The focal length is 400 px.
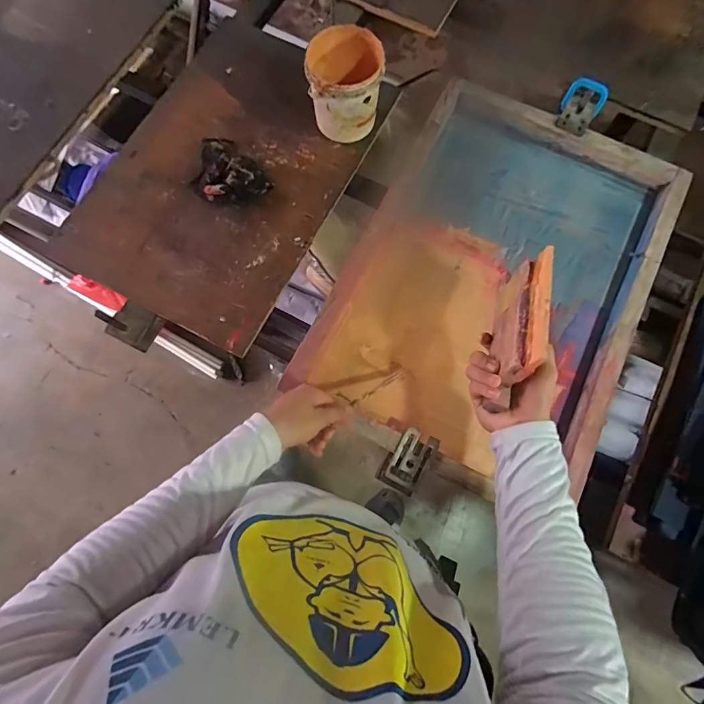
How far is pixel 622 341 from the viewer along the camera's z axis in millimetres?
624

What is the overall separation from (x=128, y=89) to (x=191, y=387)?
3.973 feet

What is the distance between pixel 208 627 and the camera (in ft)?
0.733

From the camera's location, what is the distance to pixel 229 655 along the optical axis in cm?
21.2

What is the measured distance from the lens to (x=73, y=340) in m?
1.601

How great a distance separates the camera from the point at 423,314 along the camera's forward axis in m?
0.653

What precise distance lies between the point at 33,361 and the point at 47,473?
493 millimetres

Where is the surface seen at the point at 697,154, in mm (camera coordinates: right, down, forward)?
(1535, -878, 1795)

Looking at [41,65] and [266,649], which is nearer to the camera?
[266,649]

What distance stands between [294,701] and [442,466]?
0.414 m

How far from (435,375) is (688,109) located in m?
0.746

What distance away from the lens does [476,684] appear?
26.8cm

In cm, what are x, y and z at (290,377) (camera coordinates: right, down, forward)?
(-9.3, 3.8, 61.4)

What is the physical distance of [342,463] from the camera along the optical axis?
1.456 m

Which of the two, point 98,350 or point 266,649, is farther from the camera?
point 98,350

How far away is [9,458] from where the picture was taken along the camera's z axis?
1.470 m

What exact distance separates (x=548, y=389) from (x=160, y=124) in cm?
80.9

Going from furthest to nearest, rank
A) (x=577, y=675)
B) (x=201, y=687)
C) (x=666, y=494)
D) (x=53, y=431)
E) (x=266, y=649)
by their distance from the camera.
1. (x=53, y=431)
2. (x=666, y=494)
3. (x=577, y=675)
4. (x=266, y=649)
5. (x=201, y=687)

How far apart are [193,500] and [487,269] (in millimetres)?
560

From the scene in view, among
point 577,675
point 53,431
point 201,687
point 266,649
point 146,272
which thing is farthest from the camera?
point 53,431

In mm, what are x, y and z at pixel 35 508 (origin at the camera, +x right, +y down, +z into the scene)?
(-1187, 587, 1518)

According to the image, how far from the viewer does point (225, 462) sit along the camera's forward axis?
16.78 inches

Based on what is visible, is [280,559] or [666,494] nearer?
[280,559]
